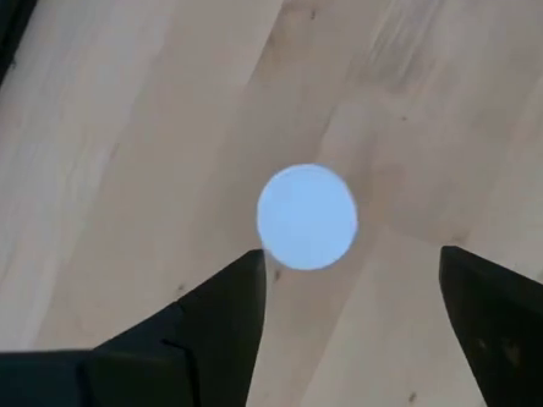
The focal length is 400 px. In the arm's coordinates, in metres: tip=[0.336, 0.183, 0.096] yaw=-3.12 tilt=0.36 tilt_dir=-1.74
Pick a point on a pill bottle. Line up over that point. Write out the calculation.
Pill bottle: at (307, 218)
Spot straight below the gripper: (337, 246)
Error right in the picture: about -0.011 m
Error up in the picture: about 0.010 m
Picture right, in the arm's axes = (cos(yaw), sin(yaw)) = (cos(-3.12), sin(-3.12)) = (-1.000, -0.022)
Picture up, in the arm's axes = (-sin(yaw), cos(yaw)) = (0.022, -1.000)
Move = error right * picture right + error up * picture up = -0.011 * (-1.000, -0.022) + 0.010 * (0.022, -1.000) = (0.011, -0.010) m
Goal = tip + move = (0.336, 0.183) + (0.011, -0.010) = (0.347, 0.173) m
Distance to move = sqrt(0.011^2 + (-0.010)^2) = 0.015 m
Already lined up (within 0.02 m)? 0.015 < 0.02, so yes
